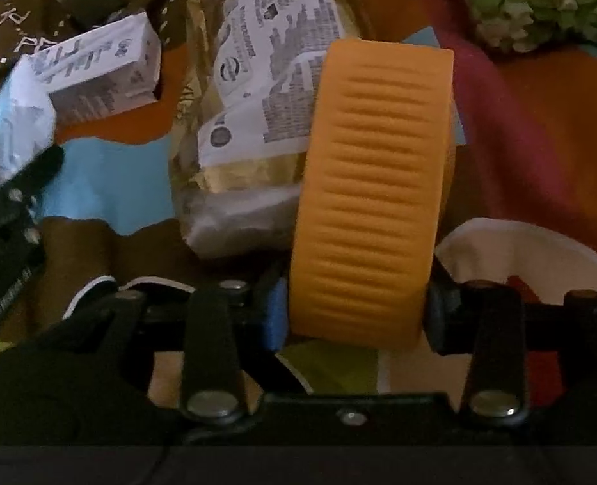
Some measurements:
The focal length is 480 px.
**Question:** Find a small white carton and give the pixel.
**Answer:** (98, 73)

